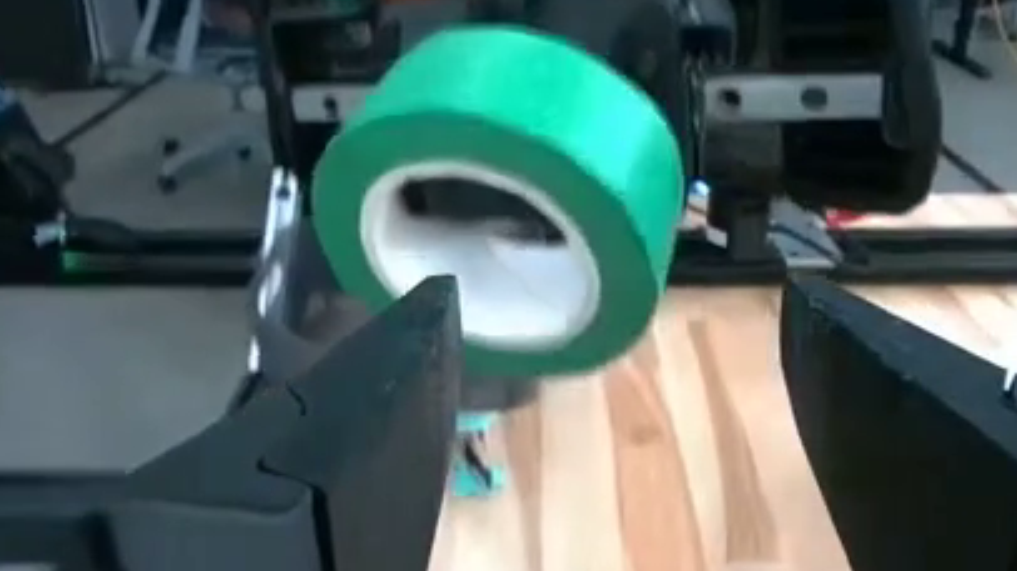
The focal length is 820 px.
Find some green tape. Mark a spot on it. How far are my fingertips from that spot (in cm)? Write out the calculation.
Where the fingertips would meet: pixel (640, 319), depth ≈ 10.9 cm
Green tape: pixel (502, 111), depth ≈ 12.3 cm
Forward = object depth − fingertip depth = 12.3 − 10.9 = 1.4 cm
Right of the fingertips ≈ -1.9 cm
Down from the fingertips ≈ -2.9 cm
Straight-line distance = √(forward² + right² + down²) = √(1.4² + (-1.9)² + (-2.9)²) = 3.7 cm
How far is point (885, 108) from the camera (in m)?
0.187
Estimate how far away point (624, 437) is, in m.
0.521
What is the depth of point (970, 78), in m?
4.208
